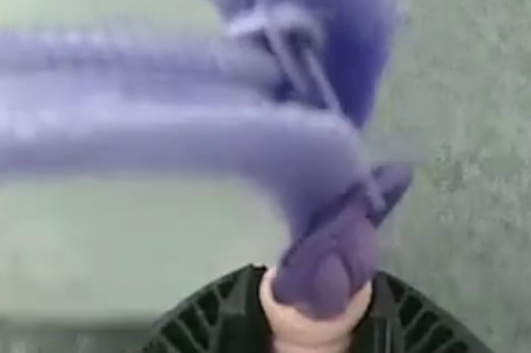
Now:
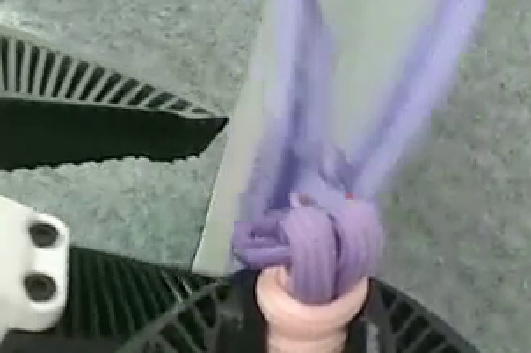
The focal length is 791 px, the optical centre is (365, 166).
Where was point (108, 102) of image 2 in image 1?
moved
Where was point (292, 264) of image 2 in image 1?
moved
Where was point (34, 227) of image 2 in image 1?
moved
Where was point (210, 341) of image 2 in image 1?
on the gripper
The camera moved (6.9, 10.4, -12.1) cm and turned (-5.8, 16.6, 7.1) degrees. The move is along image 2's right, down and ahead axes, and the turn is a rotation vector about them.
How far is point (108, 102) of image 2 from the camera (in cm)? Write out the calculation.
In image 1: it moved, so can't triangulate
Depth by eye ≈ 17.5 cm
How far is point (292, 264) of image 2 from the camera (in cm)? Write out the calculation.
In image 1: it moved, so can't triangulate
Depth by eye ≈ 11.8 cm
